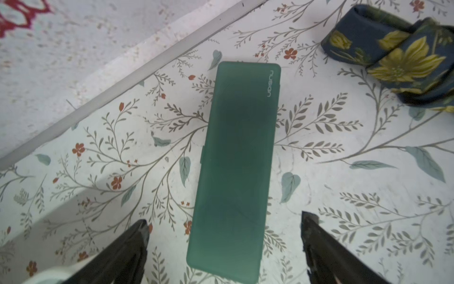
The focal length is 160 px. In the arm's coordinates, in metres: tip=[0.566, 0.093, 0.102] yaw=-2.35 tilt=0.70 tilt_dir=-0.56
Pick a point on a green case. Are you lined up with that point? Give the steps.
Green case: pixel (227, 230)
Where the gripper would land if lowered vertically: (237, 209)
Offset right in the picture: about -0.009 m
Offset up in the picture: about -0.018 m
Picture right, in the arm's axes = (cos(yaw), sin(yaw)) = (cos(-2.35), sin(-2.35)) = (-0.703, -0.711)
Picture up, in the arm's axes = (-sin(yaw), cos(yaw)) = (0.711, -0.703)
Move = offset right * picture right + offset up * picture up = -0.009 * (-0.703, -0.711) + (-0.018) * (0.711, -0.703) = (-0.006, 0.019) m
Target = tip + move = (0.566, 0.093) + (-0.006, 0.019) = (0.560, 0.112) m
Length of the move = sqrt((-0.006)^2 + 0.019^2) = 0.01992 m
Lined up (within 0.02 m)? 0.01992 < 0.02, so yes
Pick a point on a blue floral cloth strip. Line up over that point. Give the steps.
Blue floral cloth strip: pixel (404, 52)
Where the gripper would land if lowered vertically: (237, 209)
Offset right in the picture: about 0.141 m
Offset up in the picture: about 0.123 m
Picture right, in the arm's axes = (cos(yaw), sin(yaw)) = (cos(-2.35), sin(-2.35)) = (-0.703, -0.711)
Picture up, in the arm's axes = (-sin(yaw), cos(yaw)) = (0.711, -0.703)
Move = offset right * picture right + offset up * picture up = 0.141 * (-0.703, -0.711) + 0.123 * (0.711, -0.703) = (-0.012, -0.187) m
Target = tip + move = (0.566, 0.093) + (-0.012, -0.187) = (0.554, -0.094) m
Length of the move = sqrt((-0.012)^2 + (-0.187)^2) = 0.187 m
Already lined up (within 0.02 m)? 0.187 >= 0.02, so no
